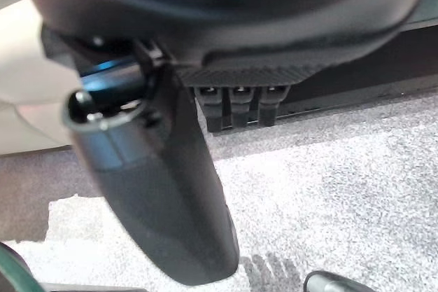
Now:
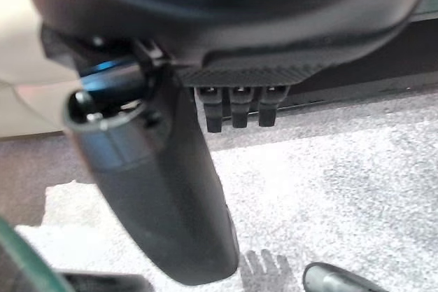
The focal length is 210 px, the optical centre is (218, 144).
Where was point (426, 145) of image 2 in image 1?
[422, 149]
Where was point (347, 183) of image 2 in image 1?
[345, 190]
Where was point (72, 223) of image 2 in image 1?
[75, 237]
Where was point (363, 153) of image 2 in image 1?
[360, 159]
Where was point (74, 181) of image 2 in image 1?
[76, 194]
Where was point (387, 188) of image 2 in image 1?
[385, 194]
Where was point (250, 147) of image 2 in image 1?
[249, 156]
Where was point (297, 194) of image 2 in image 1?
[296, 202]
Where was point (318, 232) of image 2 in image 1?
[318, 240]
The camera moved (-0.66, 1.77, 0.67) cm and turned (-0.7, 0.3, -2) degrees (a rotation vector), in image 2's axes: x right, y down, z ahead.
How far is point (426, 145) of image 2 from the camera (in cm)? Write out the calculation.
In image 1: (422, 149)
Lens distortion: small
With the camera's turn undone = (422, 149) rotated by (0.7, -0.3, 2) degrees = (420, 153)
Shift in y = 153 - 145 = 8 px, too small to triangulate
Depth ≈ 41.4 cm
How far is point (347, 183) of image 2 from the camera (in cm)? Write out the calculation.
In image 1: (345, 190)
Lens distortion: small
With the camera's turn undone = (345, 190) rotated by (0.7, -0.3, 2) degrees = (342, 192)
Shift in y = 192 - 183 = 9 px, too small to triangulate
Depth ≈ 41.0 cm
